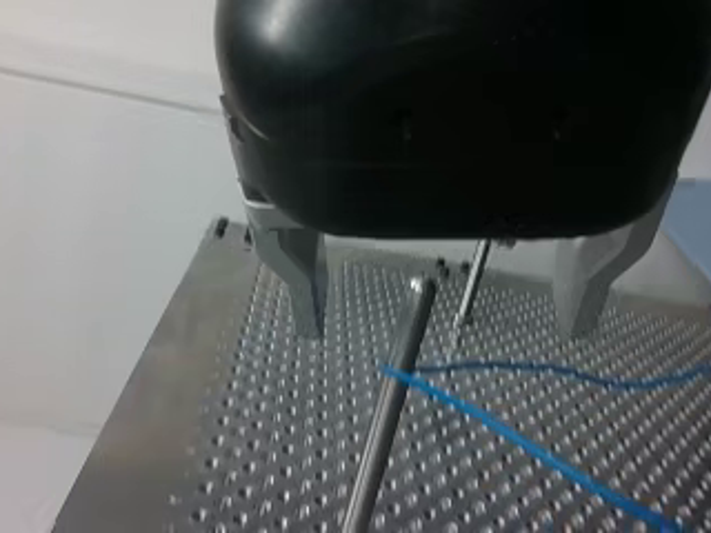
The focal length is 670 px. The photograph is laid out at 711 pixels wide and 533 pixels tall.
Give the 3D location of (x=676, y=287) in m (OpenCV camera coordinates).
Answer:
(0.632, 0.041, 1.301)

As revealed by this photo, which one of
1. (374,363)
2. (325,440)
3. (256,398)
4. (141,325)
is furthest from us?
(141,325)

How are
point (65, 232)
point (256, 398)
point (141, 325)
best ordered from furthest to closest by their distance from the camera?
point (141, 325) > point (65, 232) > point (256, 398)

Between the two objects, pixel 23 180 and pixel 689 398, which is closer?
pixel 689 398

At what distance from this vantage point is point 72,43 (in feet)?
3.62

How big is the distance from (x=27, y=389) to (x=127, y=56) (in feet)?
2.20

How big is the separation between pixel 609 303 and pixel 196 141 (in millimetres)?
741

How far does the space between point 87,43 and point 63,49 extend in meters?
0.04

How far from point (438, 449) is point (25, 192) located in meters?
1.01

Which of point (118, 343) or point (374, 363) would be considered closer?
point (374, 363)

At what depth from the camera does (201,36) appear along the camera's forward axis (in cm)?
111.6

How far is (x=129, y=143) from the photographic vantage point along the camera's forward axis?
1161 millimetres

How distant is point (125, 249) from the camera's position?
123.5 centimetres

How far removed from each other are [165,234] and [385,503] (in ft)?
3.12

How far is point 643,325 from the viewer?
0.70 m

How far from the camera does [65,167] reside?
1.17 metres

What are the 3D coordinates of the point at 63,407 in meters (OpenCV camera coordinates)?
(-0.572, 0.278, 1.356)

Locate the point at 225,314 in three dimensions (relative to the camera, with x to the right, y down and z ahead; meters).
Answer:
(-0.102, 0.038, 0.536)

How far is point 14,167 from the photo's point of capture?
116.7 centimetres

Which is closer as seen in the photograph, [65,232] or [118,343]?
[65,232]

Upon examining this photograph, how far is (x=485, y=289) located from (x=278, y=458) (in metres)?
0.38

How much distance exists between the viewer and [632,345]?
0.64 m

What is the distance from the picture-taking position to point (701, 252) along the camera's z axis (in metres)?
1.03
